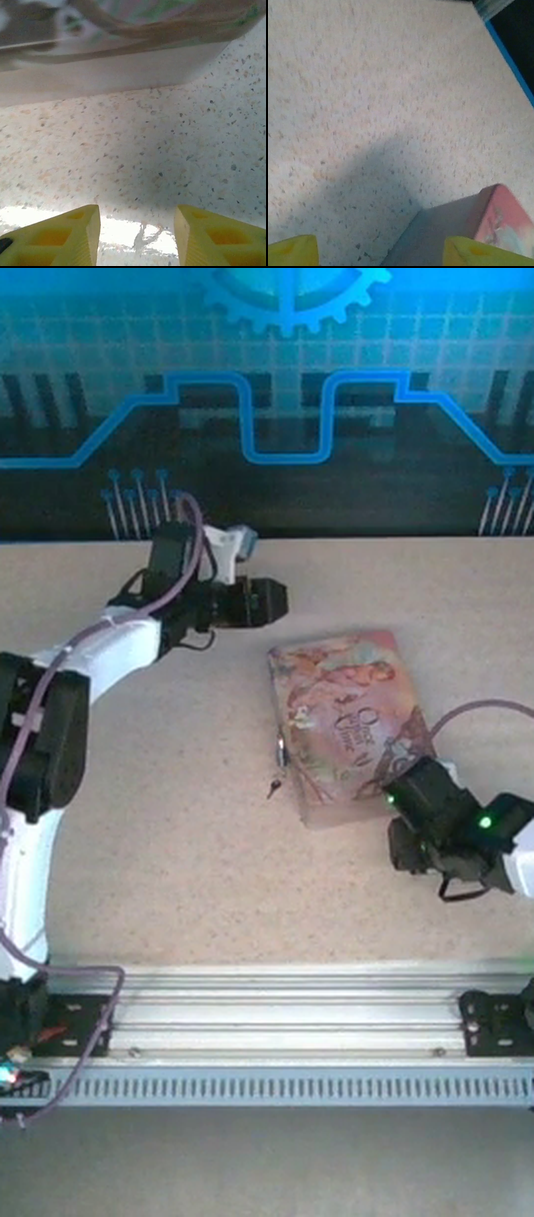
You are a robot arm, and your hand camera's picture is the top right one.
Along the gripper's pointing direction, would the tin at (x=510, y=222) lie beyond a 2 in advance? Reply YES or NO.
YES.
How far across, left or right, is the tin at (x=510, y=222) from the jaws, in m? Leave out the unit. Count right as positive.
+0.091
